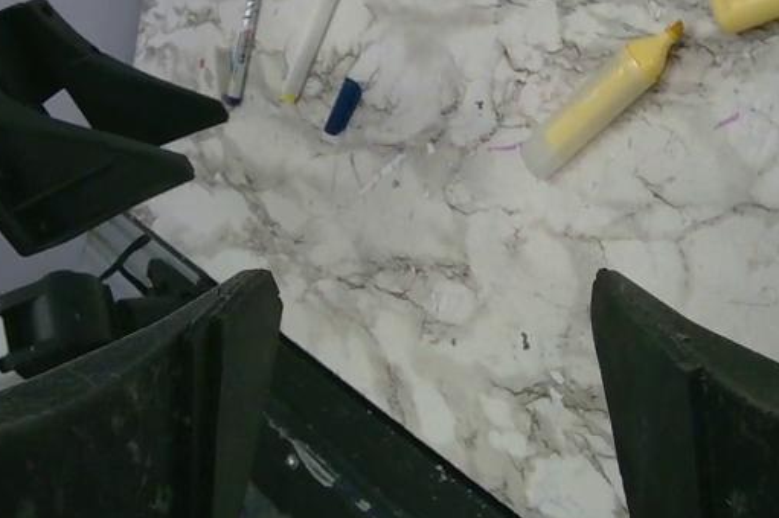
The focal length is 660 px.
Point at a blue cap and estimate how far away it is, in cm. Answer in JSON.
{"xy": [351, 92], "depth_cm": 45.8}
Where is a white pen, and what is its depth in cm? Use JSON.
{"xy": [244, 47], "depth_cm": 56.0}
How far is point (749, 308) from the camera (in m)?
0.282
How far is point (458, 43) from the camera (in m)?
0.401
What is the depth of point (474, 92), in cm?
39.1
